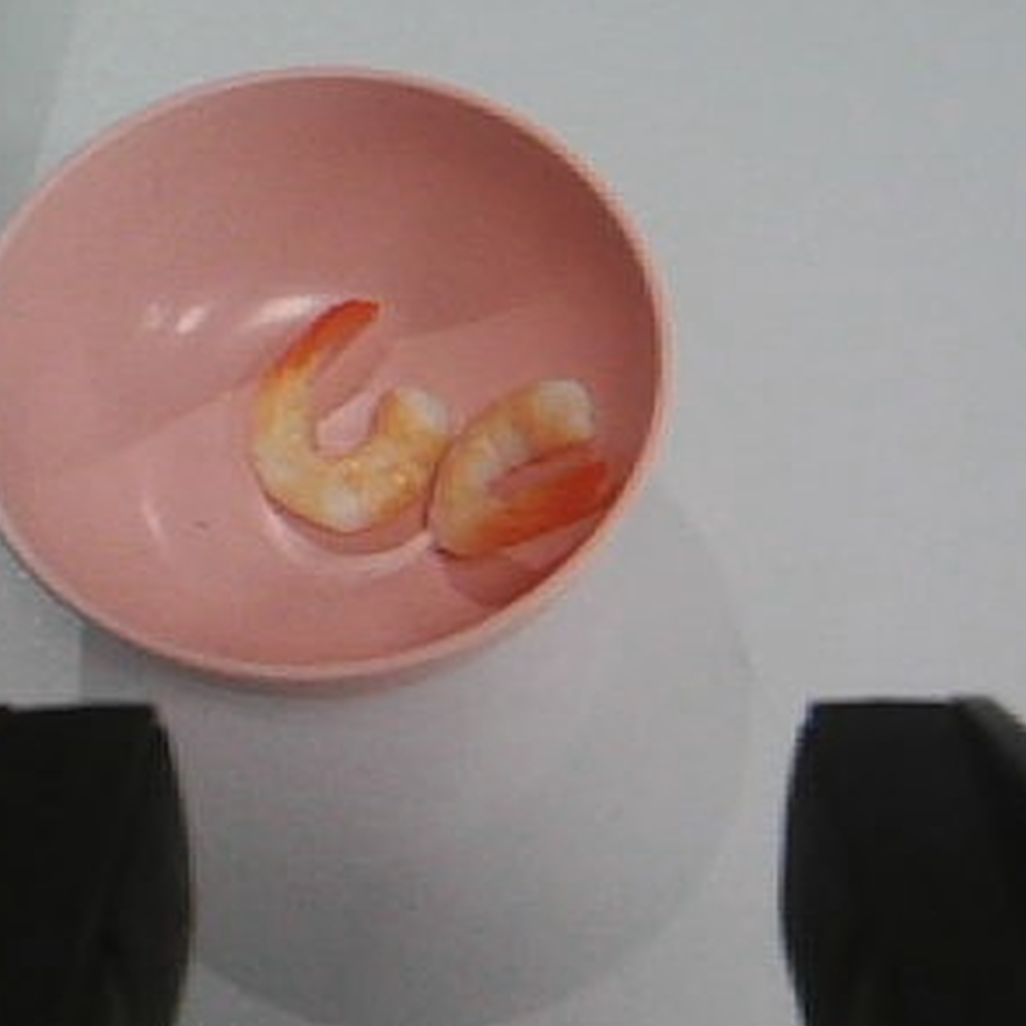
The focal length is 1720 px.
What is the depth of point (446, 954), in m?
0.329
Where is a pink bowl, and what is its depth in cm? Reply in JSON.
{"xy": [141, 292], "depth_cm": 36.6}
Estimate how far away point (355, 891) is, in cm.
33.6
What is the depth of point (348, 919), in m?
0.333
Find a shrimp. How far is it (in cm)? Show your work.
Pixel: (491, 509)
Endpoints: (430, 501), (593, 436)
Span in the image = sqrt((593 - 430)^2 + (501 - 436)^2) = 175 px
True span: about 3.8 cm
Distance from the camera = focal length * true span / span in the image = 1720 * 3.8 / 175 = 37.3 cm
